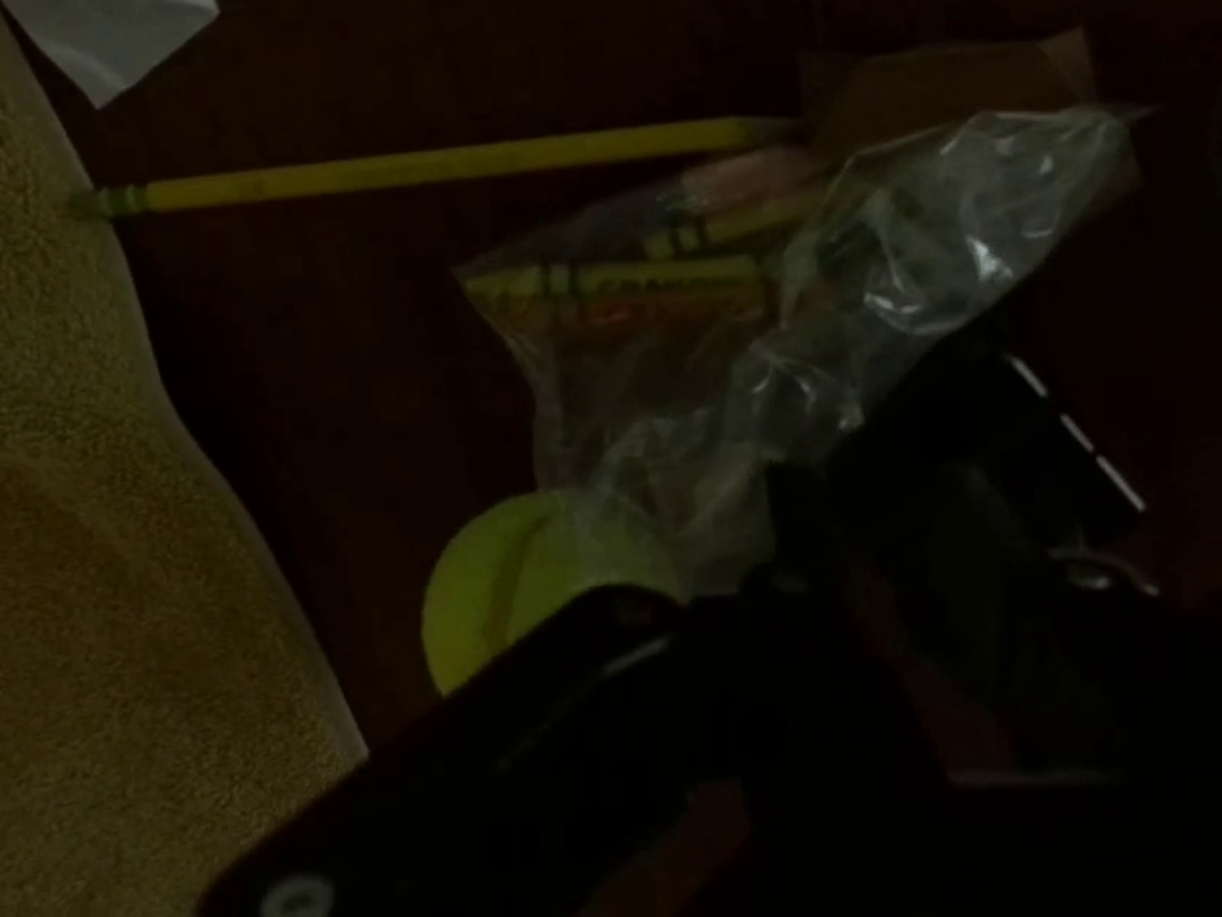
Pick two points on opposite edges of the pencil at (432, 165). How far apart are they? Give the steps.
Real size ≈ 16.9 cm
Edge pixels: (92, 203), (790, 127)
Apparent size = √((790 − 92)² + (203 − 127)²) = 702 px
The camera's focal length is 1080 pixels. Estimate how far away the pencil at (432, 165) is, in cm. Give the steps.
Distance = focal length × real size ÷ apparent size = 1080 × 16.9 ÷ 702 = 26.0 cm
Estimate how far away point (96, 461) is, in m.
0.274
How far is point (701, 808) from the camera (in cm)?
34.2
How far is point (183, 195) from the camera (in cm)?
26.4
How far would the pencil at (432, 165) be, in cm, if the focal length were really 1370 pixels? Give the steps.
Distance = focal length × real size ÷ apparent size = 1370 × 16.9 ÷ 702 = 33.0 cm
